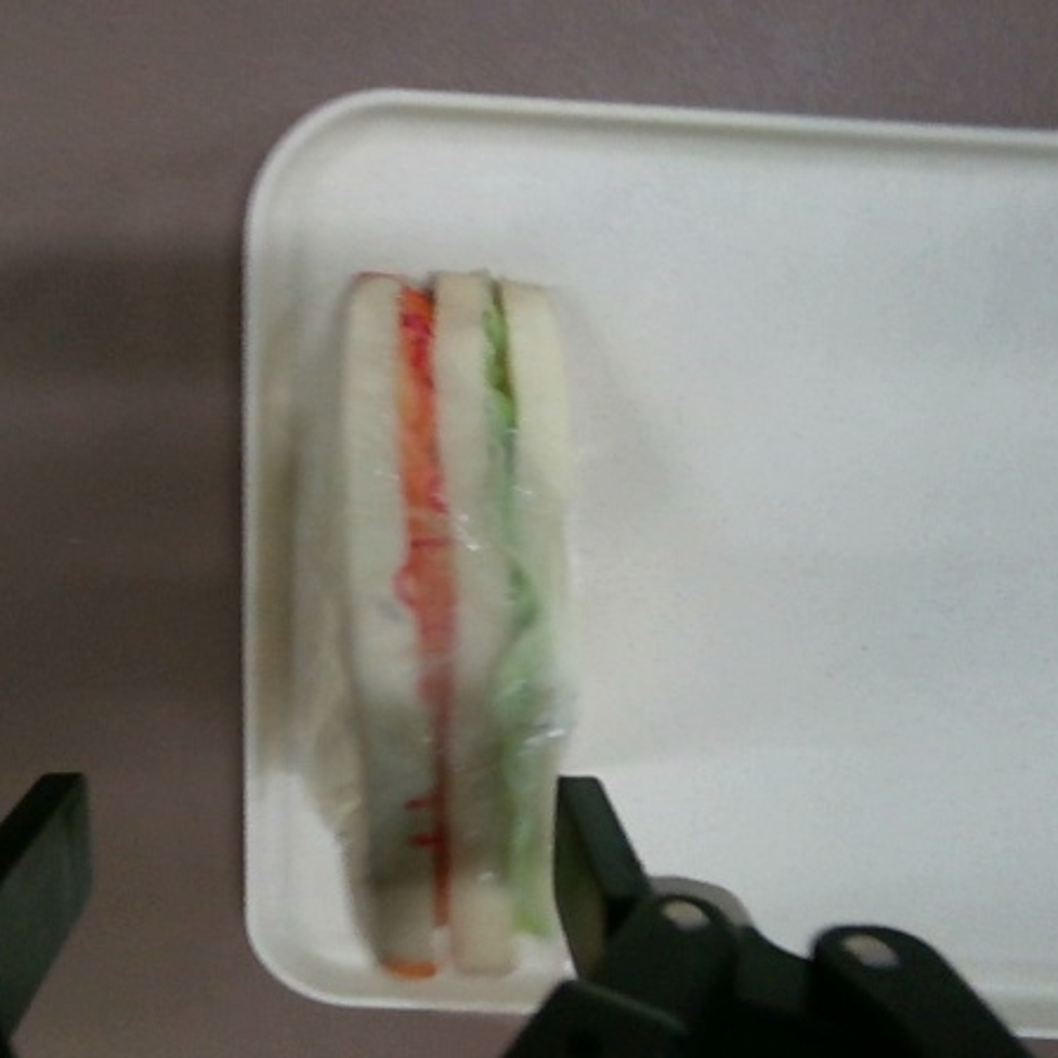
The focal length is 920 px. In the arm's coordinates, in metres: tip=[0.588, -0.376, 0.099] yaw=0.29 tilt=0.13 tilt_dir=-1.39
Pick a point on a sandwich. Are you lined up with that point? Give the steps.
Sandwich: pixel (452, 610)
Going straight down, the gripper lands at: (328, 796)
Error right in the image ≈ 0.022 m
Error up in the image ≈ 0.036 m
Image right, in the arm's axes = (cos(yaw), sin(yaw)) = (cos(0.29), sin(0.29)) = (0.958, 0.286)
Image up, in the arm's axes = (-sin(yaw), cos(yaw)) = (-0.286, 0.958)
Move = error right × image right + error up × image up = 0.022 × (0.958, 0.286) + 0.036 × (-0.286, 0.958) = (0.011, 0.041) m
Goal = tip + move = (0.588, -0.376) + (0.011, 0.041) = (0.599, -0.335) m
Length of the move = √(0.011² + 0.041²) = 0.042 m
Lined up (within 0.02 m)? 0.042 ≥ 0.02, so no
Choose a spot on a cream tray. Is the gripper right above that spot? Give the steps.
Cream tray: pixel (860, 513)
Going straight down, the gripper lands at: (328, 796)
Error right in the image ≈ 0.137 m
Error up in the image ≈ 0.022 m
Image right, in the arm's axes = (cos(yaw), sin(yaw)) = (cos(0.29), sin(0.29)) = (0.958, 0.286)
Image up, in the arm's axes = (-sin(yaw), cos(yaw)) = (-0.286, 0.958)
Move = error right × image right + error up × image up = 0.137 × (0.958, 0.286) + 0.022 × (-0.286, 0.958) = (0.125, 0.060) m
Goal = tip + move = (0.588, -0.376) + (0.125, 0.060) = (0.713, -0.316) m
Length of the move = √(0.125² + 0.060²) = 0.139 m
Lined up (within 0.02 m)? 0.139 ≥ 0.02, so no
